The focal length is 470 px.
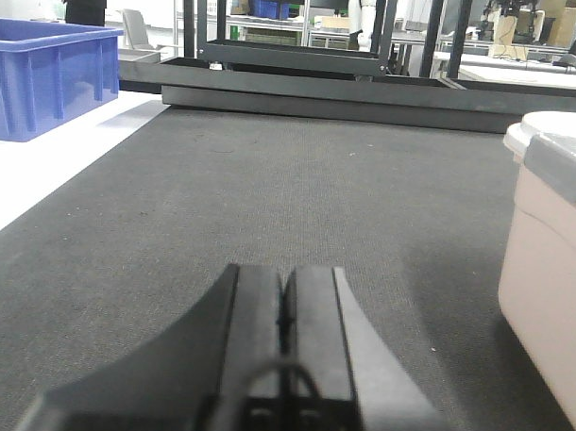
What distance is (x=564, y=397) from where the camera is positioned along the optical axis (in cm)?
27.4

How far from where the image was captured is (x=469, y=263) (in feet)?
1.44

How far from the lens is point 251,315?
0.294 ft

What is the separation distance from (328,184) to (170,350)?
21.13 inches

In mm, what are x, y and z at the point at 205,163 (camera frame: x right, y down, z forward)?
(-117, -74, 657)

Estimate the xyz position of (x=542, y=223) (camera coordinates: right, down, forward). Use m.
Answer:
(0.150, 0.004, 0.285)

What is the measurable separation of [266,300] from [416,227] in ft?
1.42

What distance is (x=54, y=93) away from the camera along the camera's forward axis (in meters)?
0.80

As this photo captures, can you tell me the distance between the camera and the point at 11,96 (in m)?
0.72

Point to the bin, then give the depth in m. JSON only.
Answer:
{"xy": [549, 276], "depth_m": 0.280}

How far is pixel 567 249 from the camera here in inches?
10.19

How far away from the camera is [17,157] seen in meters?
0.68

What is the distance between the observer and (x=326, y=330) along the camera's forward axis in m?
0.09

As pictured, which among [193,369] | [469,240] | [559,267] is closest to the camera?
[193,369]

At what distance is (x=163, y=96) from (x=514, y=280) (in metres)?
0.80

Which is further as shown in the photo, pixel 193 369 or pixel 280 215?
pixel 280 215

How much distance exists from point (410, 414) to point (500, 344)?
29.5 cm

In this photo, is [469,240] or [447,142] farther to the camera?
[447,142]
